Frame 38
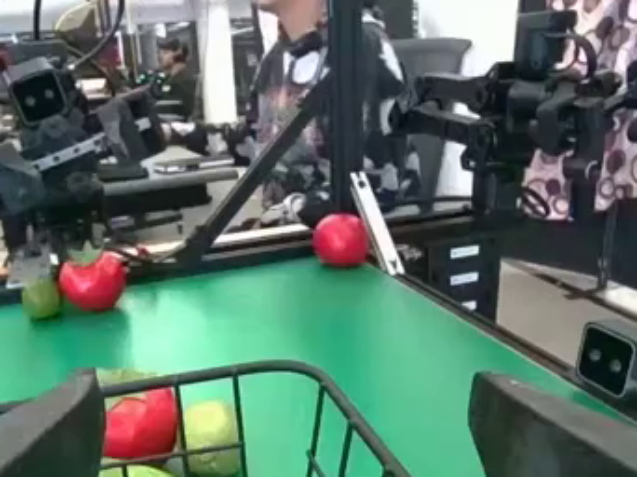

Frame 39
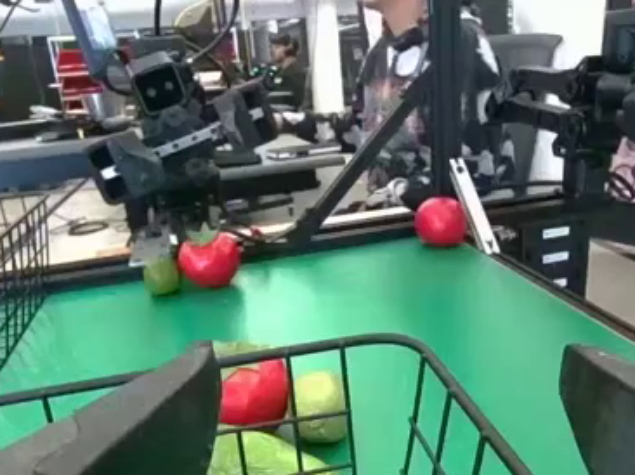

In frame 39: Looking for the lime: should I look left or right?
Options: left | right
left
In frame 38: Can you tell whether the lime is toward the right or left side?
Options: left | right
left
